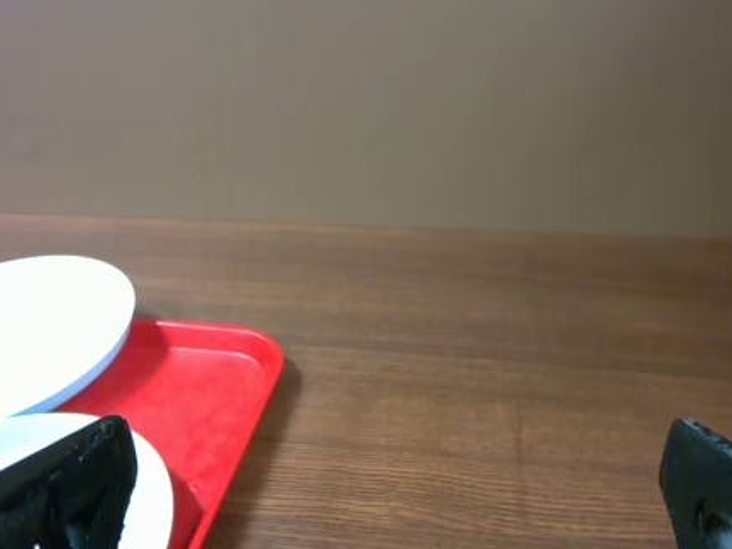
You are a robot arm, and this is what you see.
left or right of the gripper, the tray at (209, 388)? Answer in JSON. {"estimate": "left"}
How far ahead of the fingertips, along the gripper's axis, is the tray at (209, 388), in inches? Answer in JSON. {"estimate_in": 8.8}
